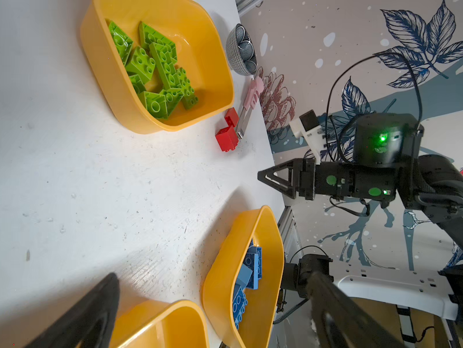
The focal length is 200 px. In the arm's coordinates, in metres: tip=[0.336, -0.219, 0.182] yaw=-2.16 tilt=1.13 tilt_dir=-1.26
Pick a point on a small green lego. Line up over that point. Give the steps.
Small green lego: at (140, 65)
Going straight down, the gripper lands at: (72, 262)
Offset right in the image ~ 0.025 m
Offset up in the image ~ 0.224 m
Image right, in the arm's axes = (cos(yaw), sin(yaw)) = (cos(-2.16), sin(-2.16)) = (-0.556, -0.831)
Image up, in the arm's axes = (-sin(yaw), cos(yaw)) = (0.831, -0.556)
Move = offset right * image right + offset up * image up = 0.025 * (-0.556, -0.831) + 0.224 * (0.831, -0.556) = (0.172, -0.145) m
Target = tip + move = (0.336, -0.219) + (0.172, -0.145) = (0.508, -0.364) m
Distance to move = sqrt(0.172**2 + (-0.145)**2) = 0.225 m
Lined up already (within 0.02 m)? 0.225 >= 0.02, so no
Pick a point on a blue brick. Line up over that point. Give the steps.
Blue brick: at (246, 276)
Going straight down, the gripper lands at: (72, 262)
Offset right in the image ~ 0.286 m
Offset up in the image ~ -0.045 m
Image right, in the arm's axes = (cos(yaw), sin(yaw)) = (cos(-2.16), sin(-2.16)) = (-0.556, -0.831)
Image up, in the arm's axes = (-sin(yaw), cos(yaw)) = (0.831, -0.556)
Move = offset right * image right + offset up * image up = 0.286 * (-0.556, -0.831) + (-0.045) * (0.831, -0.556) = (-0.196, -0.213) m
Target = tip + move = (0.336, -0.219) + (-0.196, -0.213) = (0.140, -0.432) m
Distance to move = sqrt((-0.196)**2 + (-0.213)**2) = 0.289 m
Lined up already (within 0.02 m)? 0.289 >= 0.02, so no
